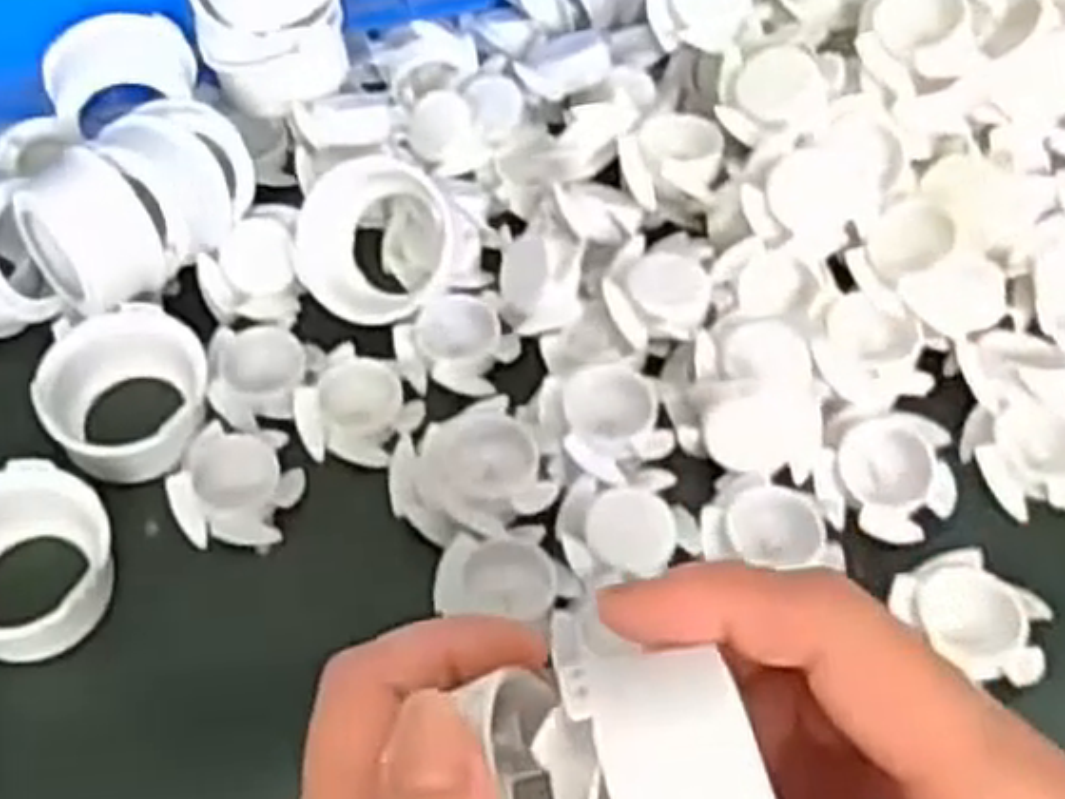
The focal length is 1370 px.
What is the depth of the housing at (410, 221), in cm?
46.5
